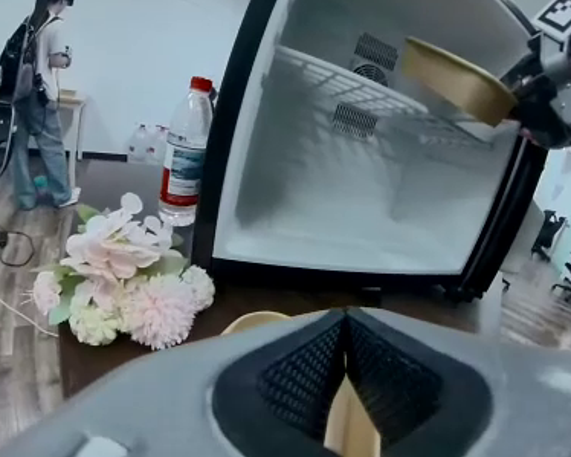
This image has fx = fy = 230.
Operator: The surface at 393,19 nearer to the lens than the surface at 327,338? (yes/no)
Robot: no
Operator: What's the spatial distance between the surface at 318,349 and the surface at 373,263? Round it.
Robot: approximately 23 centimeters
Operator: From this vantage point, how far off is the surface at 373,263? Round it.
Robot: approximately 29 centimeters
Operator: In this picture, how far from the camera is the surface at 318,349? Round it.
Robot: approximately 9 centimeters
